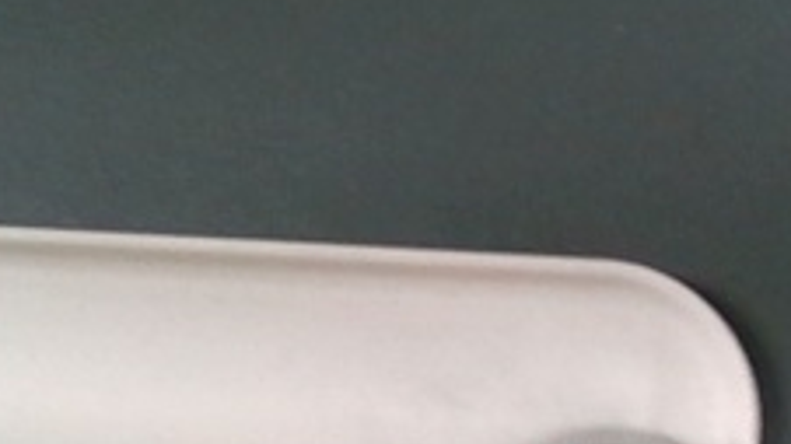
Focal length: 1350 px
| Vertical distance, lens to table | 30.2cm |
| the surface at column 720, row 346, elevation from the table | 0.0cm |
